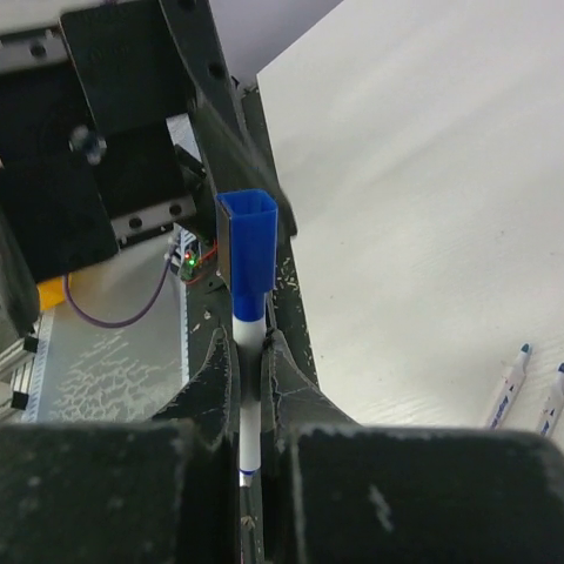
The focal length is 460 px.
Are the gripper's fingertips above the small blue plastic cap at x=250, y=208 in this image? No.
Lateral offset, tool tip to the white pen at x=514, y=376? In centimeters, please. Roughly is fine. 17 centimeters to the right.
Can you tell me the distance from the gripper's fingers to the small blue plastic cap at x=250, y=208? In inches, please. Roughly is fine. Roughly 2 inches.
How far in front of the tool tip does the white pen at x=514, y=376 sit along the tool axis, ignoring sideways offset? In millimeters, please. Roughly 64 millimeters.
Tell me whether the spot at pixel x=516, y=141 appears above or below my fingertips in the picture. Above.
